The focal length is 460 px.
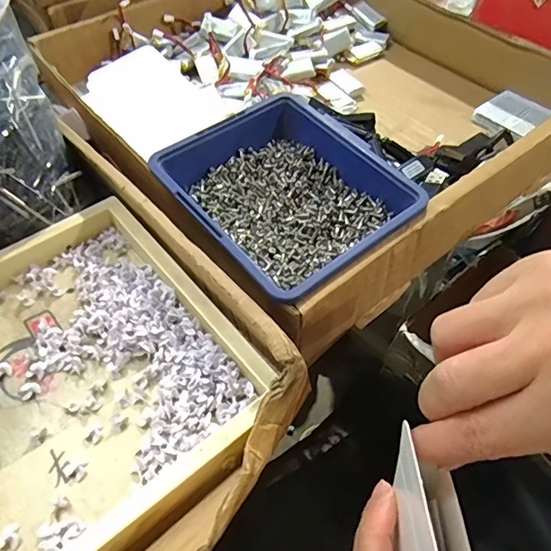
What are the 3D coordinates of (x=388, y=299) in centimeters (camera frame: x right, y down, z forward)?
(7.6, 1.6, 31.0)

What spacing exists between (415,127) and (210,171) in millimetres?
209

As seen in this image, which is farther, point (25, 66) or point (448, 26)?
point (448, 26)

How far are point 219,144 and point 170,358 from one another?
0.151 metres

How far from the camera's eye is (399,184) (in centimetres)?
29.2

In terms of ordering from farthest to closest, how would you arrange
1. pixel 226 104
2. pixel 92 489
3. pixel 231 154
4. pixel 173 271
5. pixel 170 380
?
pixel 226 104 > pixel 231 154 > pixel 173 271 > pixel 170 380 > pixel 92 489

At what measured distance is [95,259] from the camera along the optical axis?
0.313 meters

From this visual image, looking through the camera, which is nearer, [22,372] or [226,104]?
[22,372]

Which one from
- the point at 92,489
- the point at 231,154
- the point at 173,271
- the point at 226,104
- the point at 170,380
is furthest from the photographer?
the point at 226,104

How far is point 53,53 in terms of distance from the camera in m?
0.423

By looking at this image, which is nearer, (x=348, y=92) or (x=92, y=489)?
(x=92, y=489)

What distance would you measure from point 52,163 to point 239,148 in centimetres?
12.8

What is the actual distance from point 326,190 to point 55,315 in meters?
0.196

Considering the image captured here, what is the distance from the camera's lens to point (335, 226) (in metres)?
0.307

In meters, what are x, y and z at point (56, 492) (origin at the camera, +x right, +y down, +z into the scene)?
(-0.108, 0.107, 0.228)

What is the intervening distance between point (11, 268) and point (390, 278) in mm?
245

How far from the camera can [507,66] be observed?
16.85 inches

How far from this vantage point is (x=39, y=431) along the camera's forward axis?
0.800ft

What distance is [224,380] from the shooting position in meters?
0.257

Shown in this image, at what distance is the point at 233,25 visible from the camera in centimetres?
46.6

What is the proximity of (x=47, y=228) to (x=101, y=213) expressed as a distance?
3.6cm

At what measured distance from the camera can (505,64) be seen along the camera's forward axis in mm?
428

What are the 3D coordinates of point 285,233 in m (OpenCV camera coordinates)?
(0.006, -0.028, 0.306)
